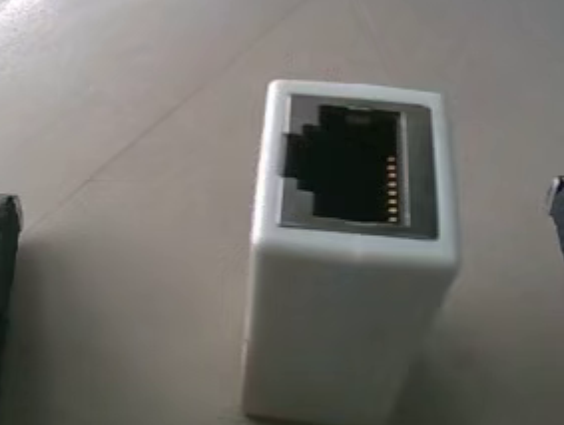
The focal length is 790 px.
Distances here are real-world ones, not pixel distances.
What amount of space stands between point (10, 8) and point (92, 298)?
6.3cm

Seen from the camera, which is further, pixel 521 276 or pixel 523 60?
pixel 523 60

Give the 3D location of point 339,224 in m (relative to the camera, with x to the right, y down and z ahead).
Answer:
(0.005, 0.001, 0.071)

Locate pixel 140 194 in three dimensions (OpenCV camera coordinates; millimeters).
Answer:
(-20, -3, 112)

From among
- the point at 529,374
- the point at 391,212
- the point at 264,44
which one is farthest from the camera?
the point at 264,44

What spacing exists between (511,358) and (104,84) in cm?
7.3

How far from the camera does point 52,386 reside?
3.62 inches

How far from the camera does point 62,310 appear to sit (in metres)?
0.10

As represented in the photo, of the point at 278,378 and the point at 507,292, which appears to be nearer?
the point at 278,378

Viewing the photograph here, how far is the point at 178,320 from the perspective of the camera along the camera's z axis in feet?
0.33

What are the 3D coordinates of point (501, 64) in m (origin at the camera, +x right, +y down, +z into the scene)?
(0.037, -0.025, 0.136)

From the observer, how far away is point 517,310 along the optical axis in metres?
0.10

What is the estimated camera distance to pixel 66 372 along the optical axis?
93 mm

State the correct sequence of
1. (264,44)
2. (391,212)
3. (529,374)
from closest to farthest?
(391,212), (529,374), (264,44)

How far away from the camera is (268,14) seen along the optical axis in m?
0.14

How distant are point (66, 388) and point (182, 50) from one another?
2.46 inches

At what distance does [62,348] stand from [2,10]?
2.72 inches

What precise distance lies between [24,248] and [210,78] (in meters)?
0.04

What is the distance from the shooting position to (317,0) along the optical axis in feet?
0.47

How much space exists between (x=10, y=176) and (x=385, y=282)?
6.4 cm

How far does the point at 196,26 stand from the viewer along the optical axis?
13.6 cm

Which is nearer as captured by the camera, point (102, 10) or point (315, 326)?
point (315, 326)

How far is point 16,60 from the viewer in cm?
12.7
